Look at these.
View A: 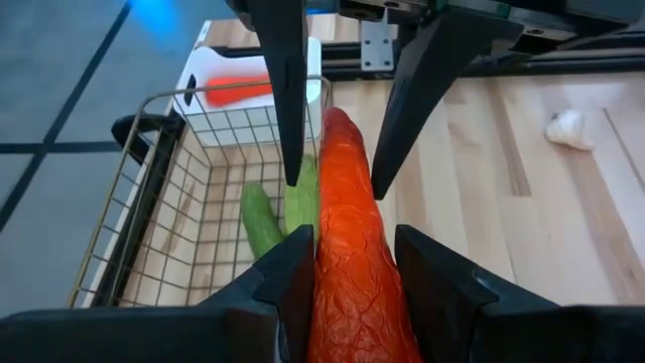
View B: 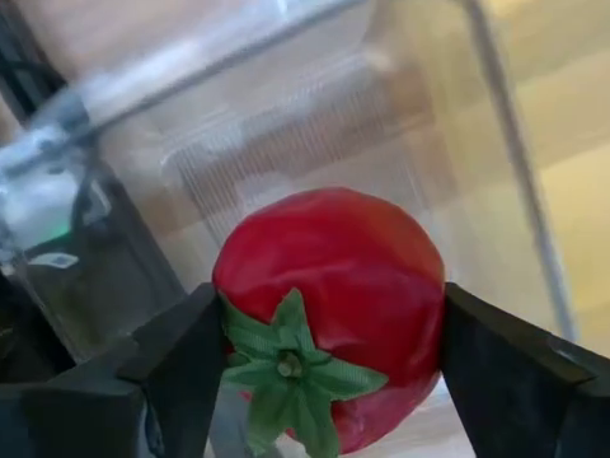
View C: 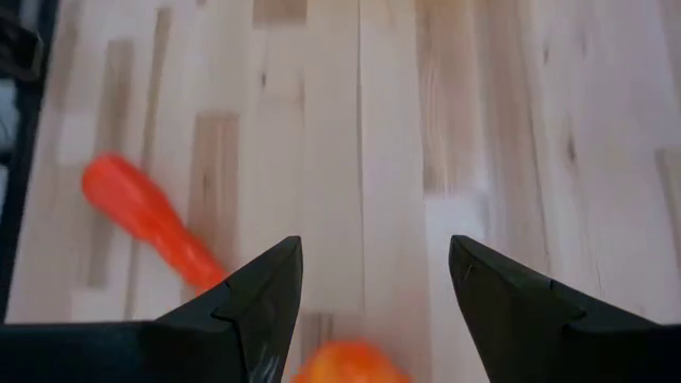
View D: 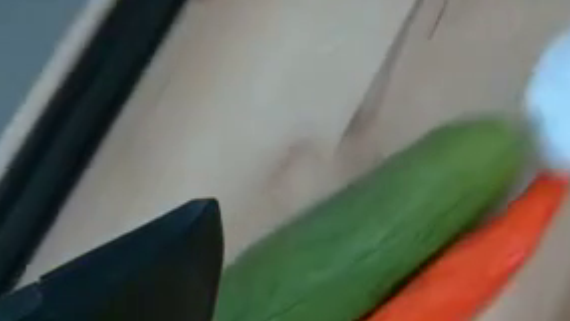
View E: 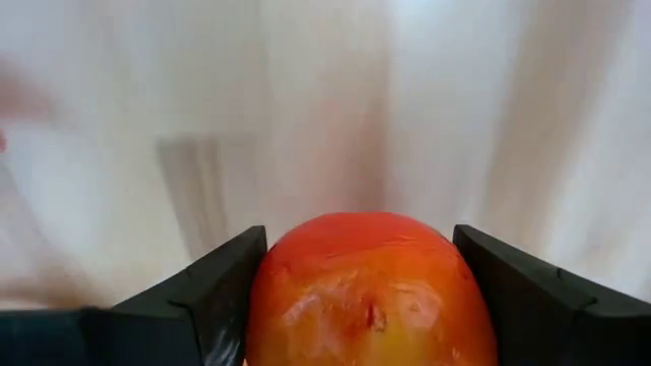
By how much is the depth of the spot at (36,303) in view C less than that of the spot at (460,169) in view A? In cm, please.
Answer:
17
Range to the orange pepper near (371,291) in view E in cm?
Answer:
7
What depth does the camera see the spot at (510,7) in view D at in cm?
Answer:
26
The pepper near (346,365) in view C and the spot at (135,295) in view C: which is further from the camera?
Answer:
spot at (135,295) in view C
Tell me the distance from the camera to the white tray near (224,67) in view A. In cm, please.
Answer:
51
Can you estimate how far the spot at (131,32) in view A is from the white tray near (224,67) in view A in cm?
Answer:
227
